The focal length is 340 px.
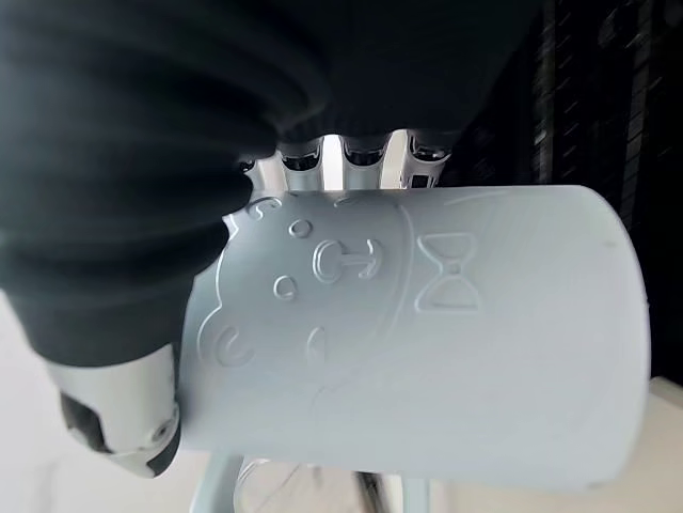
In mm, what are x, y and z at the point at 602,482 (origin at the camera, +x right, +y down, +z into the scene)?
(66, 50, 79)

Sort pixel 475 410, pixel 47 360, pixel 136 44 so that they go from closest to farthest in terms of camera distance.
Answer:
1. pixel 136 44
2. pixel 47 360
3. pixel 475 410

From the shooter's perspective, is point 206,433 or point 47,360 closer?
point 47,360

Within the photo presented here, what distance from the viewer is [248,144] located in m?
0.060

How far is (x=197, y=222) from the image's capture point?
59mm

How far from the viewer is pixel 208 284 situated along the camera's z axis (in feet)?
0.324

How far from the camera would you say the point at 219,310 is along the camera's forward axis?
0.097m

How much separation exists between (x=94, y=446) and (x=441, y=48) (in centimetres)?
11.4

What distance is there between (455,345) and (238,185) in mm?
65

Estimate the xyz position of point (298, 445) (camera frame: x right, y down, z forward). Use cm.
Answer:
(-0.7, 4.7, 9.2)

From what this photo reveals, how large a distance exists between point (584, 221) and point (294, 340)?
0.277 feet

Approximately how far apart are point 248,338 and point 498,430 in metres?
0.068

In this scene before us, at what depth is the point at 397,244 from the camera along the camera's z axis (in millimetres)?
95

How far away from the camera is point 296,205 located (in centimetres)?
10.4

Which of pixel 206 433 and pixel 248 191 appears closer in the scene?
pixel 248 191

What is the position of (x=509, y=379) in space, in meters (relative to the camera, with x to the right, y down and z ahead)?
(0.045, 0.026, 0.082)

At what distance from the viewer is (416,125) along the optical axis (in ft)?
0.283

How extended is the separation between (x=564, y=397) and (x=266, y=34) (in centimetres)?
9.4

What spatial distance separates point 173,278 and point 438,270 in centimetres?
6.5

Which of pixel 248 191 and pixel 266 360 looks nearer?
pixel 248 191

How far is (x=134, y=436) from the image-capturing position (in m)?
0.079

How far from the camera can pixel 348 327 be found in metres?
0.091

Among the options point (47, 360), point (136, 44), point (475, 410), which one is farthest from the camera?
point (475, 410)
